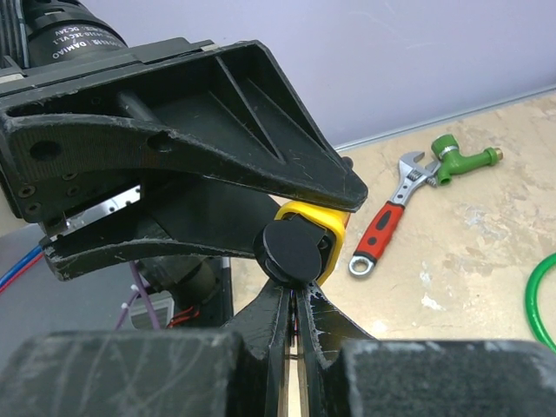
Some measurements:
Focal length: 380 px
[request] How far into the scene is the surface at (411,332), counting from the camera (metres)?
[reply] 0.431
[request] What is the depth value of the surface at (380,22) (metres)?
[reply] 0.600
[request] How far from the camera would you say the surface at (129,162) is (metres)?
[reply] 0.127
